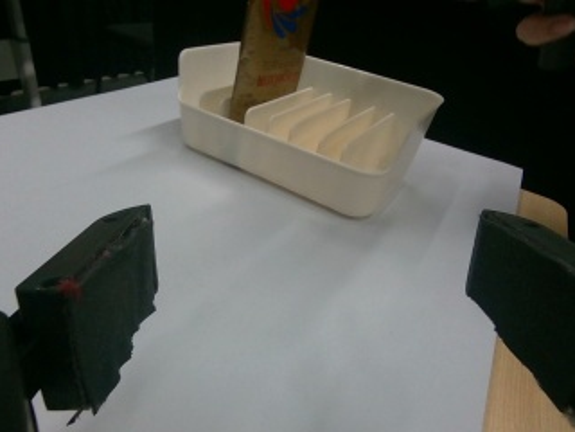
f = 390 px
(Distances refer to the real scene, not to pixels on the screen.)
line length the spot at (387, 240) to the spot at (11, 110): 83.4 inches
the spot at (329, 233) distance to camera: 12.6 inches
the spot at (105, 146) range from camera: 15.1 inches
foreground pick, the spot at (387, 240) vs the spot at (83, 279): the spot at (83, 279)
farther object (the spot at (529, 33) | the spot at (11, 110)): the spot at (11, 110)
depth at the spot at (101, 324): 2.7 inches
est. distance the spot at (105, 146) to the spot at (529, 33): 14.8 inches
